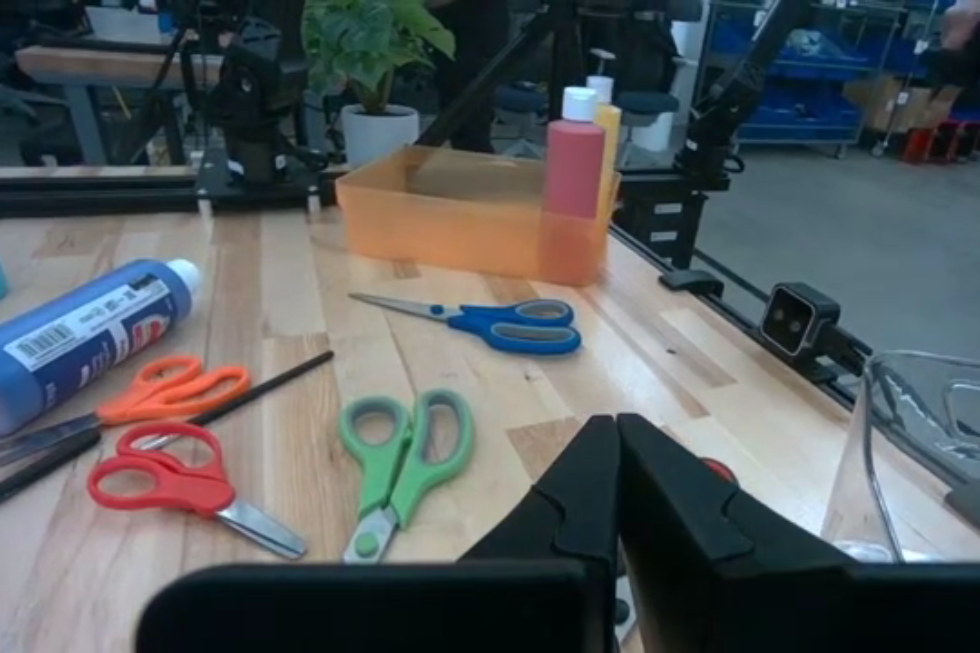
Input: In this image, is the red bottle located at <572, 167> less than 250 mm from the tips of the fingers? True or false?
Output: False.
